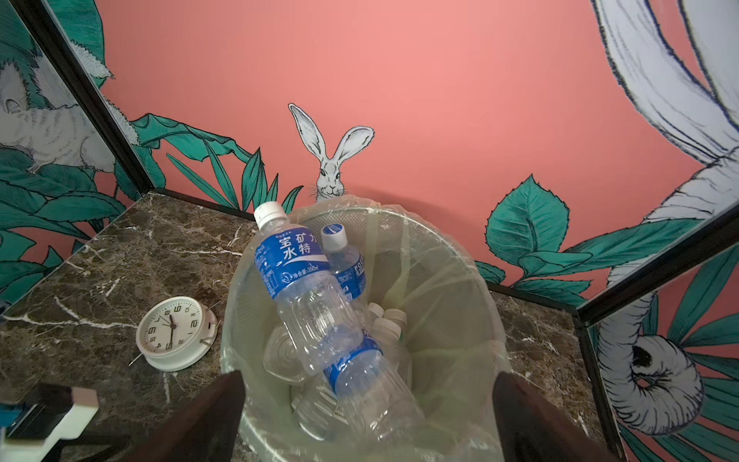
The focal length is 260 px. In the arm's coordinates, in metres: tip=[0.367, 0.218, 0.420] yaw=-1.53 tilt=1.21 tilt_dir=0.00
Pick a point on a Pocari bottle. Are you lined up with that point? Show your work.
Pocari bottle: at (319, 318)
Going straight down, the gripper lands at: (348, 444)
Offset right in the picture ~ -0.030 m
Offset up in the picture ~ 0.083 m
Picture right, in the arm's axes = (cos(yaw), sin(yaw)) = (cos(-1.53), sin(-1.53)) = (0.041, -0.999)
Picture up, in the arm's axes = (-sin(yaw), cos(yaw)) = (0.999, 0.041)
Move = offset right * picture right + offset up * picture up = -0.030 * (0.041, -0.999) + 0.083 * (0.999, 0.041) = (0.082, 0.033) m
Target = tip + move = (0.367, 0.218) + (0.082, 0.033) = (0.449, 0.251) m
Distance to move = sqrt(0.082**2 + 0.033**2) = 0.088 m
Lined up (within 0.02 m)? 0.088 >= 0.02, so no
